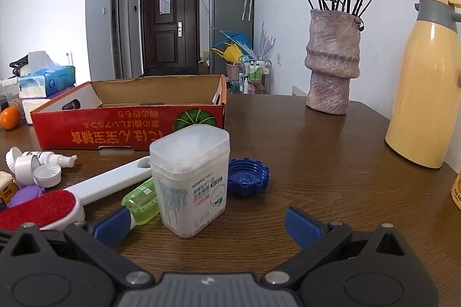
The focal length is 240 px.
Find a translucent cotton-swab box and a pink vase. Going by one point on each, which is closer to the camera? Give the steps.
Translucent cotton-swab box: pixel (190, 177), depth ≈ 16.8 cm
Pink vase: pixel (332, 63), depth ≈ 43.5 cm
Compare the depths: 16.8 < 43.5
Closer: translucent cotton-swab box
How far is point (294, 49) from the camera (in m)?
1.379
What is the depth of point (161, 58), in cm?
442.9
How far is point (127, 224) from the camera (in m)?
0.120
